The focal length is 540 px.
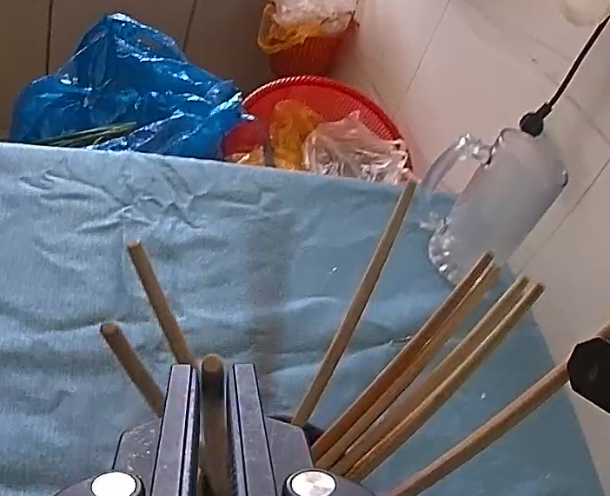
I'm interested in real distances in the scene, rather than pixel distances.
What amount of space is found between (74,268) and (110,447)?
147 millimetres

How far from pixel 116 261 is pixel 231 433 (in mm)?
336

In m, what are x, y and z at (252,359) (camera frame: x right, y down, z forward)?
(-0.038, 0.082, 0.389)

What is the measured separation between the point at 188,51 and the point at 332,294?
43.64 inches

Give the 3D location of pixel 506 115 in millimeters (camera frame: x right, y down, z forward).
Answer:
(312, -196, 758)

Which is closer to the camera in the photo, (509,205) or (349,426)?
(349,426)

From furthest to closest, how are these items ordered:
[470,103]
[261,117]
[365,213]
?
[261,117] → [470,103] → [365,213]

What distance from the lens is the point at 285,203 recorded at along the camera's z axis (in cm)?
51.9

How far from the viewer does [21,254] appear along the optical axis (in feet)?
1.217

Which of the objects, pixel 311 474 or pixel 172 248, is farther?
pixel 172 248

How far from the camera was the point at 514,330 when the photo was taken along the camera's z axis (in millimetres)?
519

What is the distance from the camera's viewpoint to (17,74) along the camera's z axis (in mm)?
1237

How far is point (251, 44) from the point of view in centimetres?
138.4

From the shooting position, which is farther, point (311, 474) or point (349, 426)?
point (349, 426)

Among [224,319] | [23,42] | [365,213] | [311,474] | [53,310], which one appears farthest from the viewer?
[23,42]

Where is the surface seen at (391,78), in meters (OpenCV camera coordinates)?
(0.185, -0.343, 1.049)

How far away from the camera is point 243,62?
1418 mm

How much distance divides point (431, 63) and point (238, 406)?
94.0 centimetres

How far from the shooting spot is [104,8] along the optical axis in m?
1.184

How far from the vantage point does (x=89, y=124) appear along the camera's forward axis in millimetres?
720

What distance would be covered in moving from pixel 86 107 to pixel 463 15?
638 millimetres

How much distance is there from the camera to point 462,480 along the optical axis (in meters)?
0.381

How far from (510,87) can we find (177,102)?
492mm
